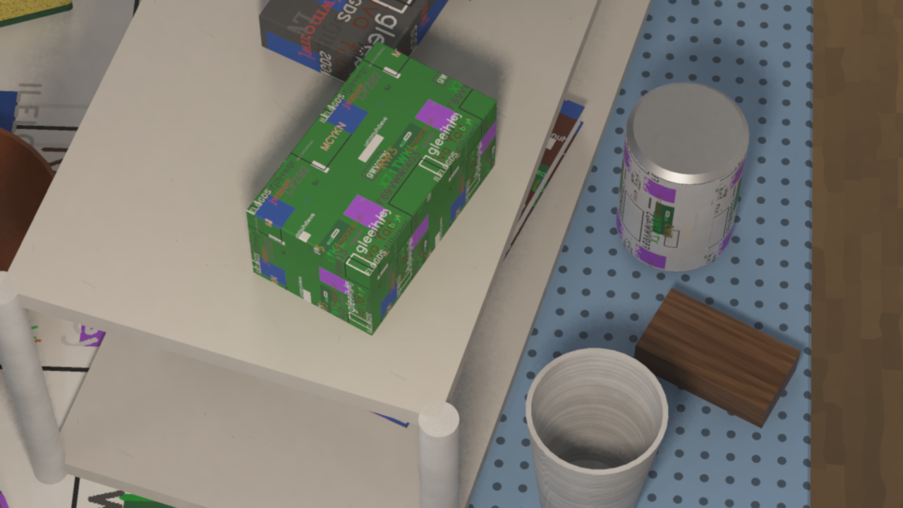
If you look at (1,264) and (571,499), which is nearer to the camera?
(571,499)

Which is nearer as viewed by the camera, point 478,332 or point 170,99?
point 170,99

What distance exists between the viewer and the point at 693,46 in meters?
1.717

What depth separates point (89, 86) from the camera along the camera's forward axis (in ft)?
5.565

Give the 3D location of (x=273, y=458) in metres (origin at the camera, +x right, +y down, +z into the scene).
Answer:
(-0.106, 0.122, 1.539)

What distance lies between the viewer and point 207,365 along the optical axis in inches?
61.90

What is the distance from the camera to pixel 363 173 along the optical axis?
133.2 cm

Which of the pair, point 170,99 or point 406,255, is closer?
point 406,255

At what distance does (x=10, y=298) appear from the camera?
1365 millimetres

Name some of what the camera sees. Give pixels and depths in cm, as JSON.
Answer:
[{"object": "box", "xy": [372, 187], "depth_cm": 132.8}, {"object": "cup", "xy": [594, 429], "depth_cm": 152.6}]

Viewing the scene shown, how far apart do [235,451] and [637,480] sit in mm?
249

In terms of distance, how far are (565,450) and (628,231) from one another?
0.157m

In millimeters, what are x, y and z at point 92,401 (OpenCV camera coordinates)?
(-217, 89, 1559)

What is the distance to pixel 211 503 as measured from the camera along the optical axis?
152.4 cm

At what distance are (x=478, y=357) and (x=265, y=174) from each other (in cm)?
23.2

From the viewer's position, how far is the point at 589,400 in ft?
4.927

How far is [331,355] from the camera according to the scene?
134.8 centimetres

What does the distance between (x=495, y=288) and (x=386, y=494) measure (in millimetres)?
156
